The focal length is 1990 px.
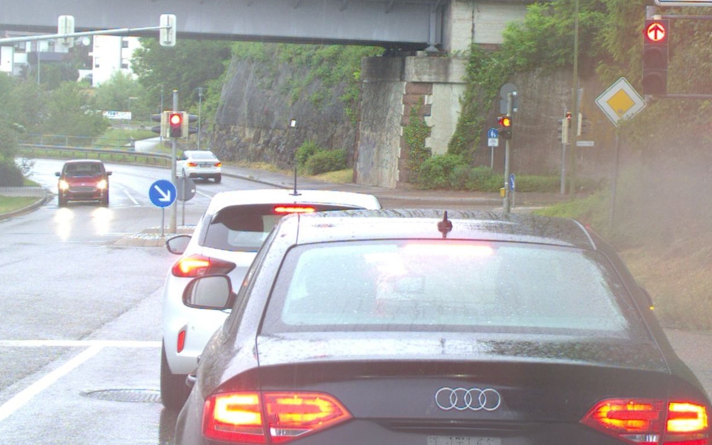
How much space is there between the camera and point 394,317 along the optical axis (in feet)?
19.0

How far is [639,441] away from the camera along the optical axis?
5.75 m

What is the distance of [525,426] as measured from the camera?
569 cm

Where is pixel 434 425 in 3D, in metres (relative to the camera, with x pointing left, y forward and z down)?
(-0.22, 5.67, 0.57)

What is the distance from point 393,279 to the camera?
5772 millimetres

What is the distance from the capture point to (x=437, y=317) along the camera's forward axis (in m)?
5.75

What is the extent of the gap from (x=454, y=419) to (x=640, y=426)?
1.78 ft

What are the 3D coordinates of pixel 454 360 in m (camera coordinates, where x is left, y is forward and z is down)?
(-0.28, 5.74, 0.40)

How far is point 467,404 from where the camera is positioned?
568 centimetres

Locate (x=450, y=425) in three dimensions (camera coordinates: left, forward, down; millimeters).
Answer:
(-268, 5699, 578)

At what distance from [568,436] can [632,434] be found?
0.86 ft

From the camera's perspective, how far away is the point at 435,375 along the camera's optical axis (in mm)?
5701

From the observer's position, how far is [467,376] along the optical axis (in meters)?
5.70

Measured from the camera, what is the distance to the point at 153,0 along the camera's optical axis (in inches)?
3116
